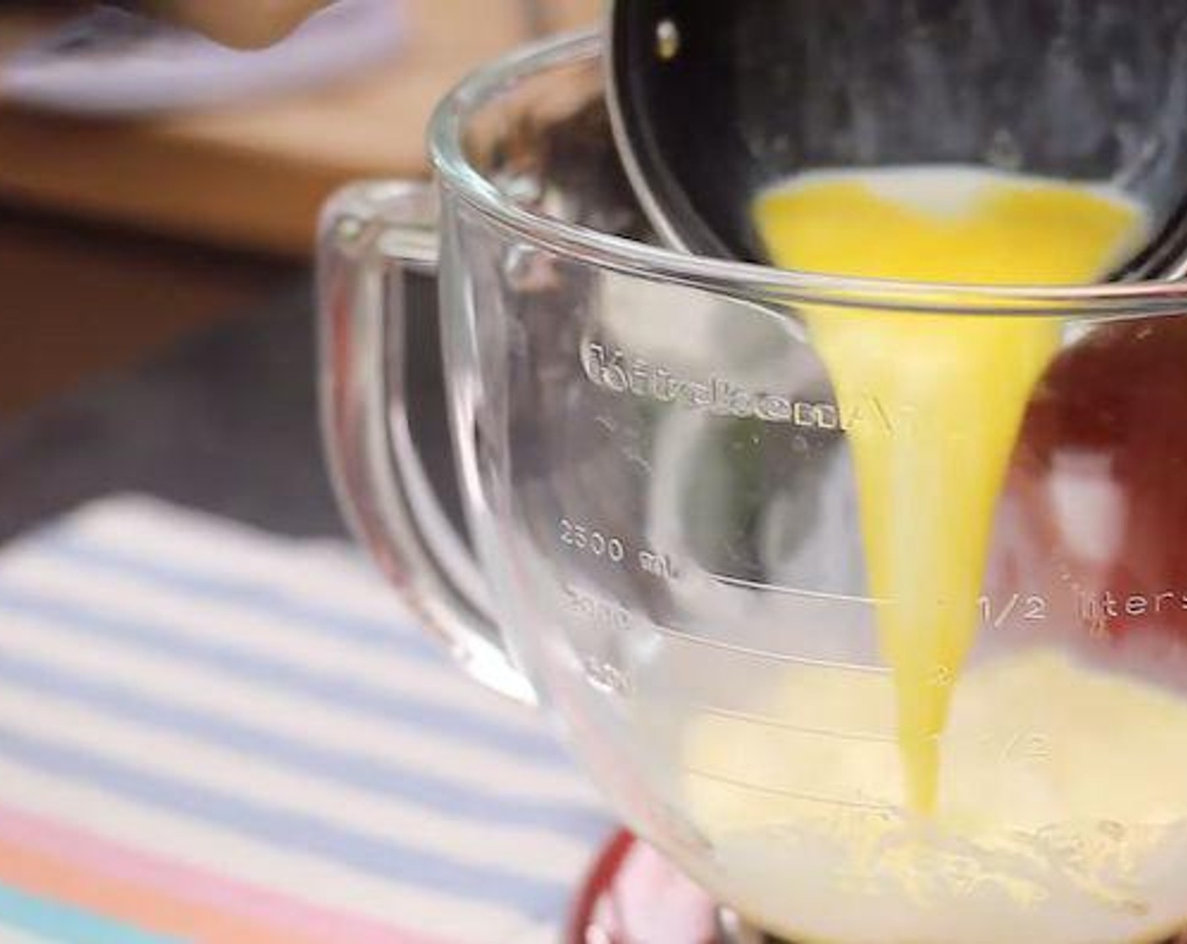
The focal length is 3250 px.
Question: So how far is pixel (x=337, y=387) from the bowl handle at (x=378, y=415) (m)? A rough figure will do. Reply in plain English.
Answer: In the real scene, pixel (x=337, y=387) and the bowl handle at (x=378, y=415) are separated by 0.01m, point to point.

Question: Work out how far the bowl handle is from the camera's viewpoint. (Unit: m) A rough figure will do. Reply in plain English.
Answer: Relative to the camera, the bowl handle sits at a depth of 0.76m.

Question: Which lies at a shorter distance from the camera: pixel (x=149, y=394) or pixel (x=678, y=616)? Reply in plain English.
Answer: Between pixel (x=149, y=394) and pixel (x=678, y=616), the one closer to the camera is pixel (x=678, y=616).

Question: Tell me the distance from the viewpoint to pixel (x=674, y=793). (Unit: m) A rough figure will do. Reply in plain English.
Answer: The distance between the camera and pixel (x=674, y=793) comes out to 0.68m.

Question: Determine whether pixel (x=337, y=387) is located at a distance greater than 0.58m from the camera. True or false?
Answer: True

